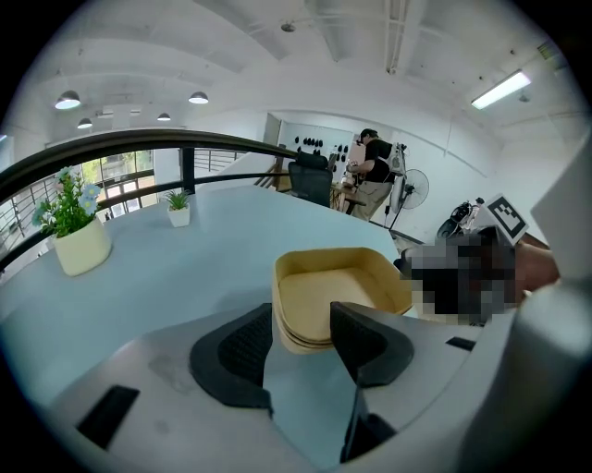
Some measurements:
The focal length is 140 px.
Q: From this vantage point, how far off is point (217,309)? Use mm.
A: 156mm
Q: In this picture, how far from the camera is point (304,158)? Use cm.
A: 131.3cm
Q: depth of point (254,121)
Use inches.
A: 133.6in
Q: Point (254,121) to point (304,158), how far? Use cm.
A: 362.1cm
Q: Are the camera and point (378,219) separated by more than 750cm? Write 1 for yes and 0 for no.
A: 0
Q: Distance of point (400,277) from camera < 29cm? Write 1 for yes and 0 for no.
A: 1
